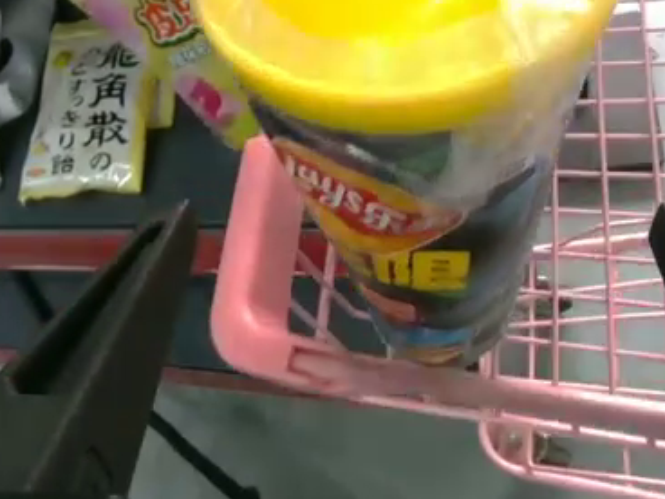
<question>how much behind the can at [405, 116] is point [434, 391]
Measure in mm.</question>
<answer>around 90mm</answer>
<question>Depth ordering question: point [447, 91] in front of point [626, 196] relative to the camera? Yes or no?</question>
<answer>yes</answer>
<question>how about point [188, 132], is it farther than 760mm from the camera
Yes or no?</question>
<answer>no</answer>
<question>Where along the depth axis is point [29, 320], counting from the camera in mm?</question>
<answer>around 1047mm</answer>
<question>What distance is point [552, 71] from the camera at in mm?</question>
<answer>around 76mm</answer>
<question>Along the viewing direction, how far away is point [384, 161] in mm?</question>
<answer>around 90mm</answer>
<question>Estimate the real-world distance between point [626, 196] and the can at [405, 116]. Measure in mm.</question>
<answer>around 1007mm</answer>
